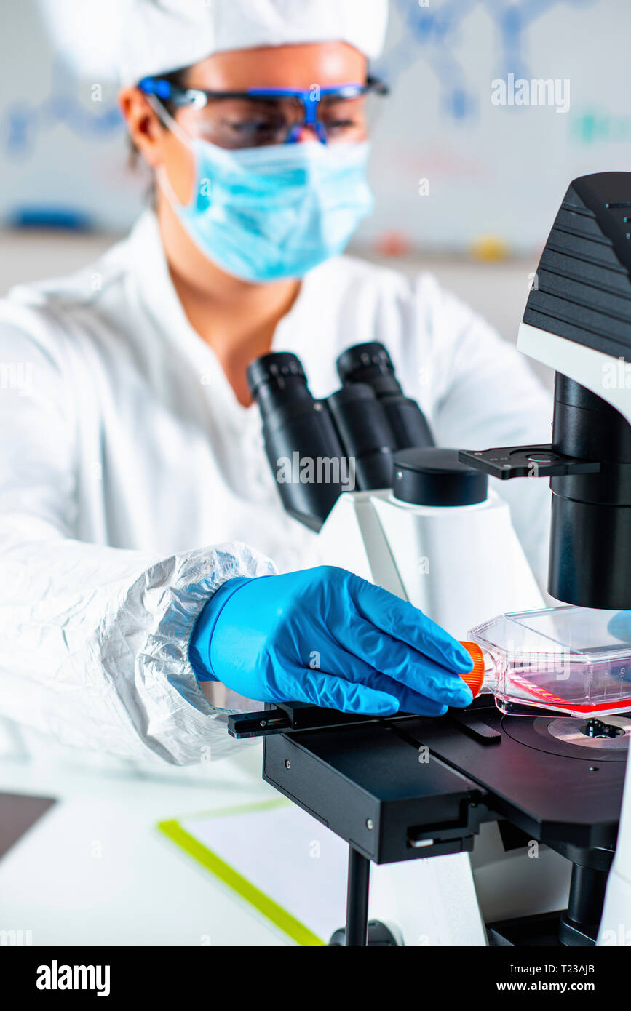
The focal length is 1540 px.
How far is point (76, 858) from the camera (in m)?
0.961
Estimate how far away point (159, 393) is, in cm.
129.4
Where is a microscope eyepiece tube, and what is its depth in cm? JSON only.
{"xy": [296, 438], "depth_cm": 100.3}
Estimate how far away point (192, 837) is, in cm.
97.9
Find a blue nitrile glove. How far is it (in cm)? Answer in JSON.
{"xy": [329, 646], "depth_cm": 84.9}
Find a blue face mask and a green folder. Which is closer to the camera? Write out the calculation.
Blue face mask: at (272, 204), depth ≈ 129.9 cm
Green folder: at (235, 875), depth ≈ 94.4 cm
Compare the depths: 94.4 < 129.9
Closer: green folder
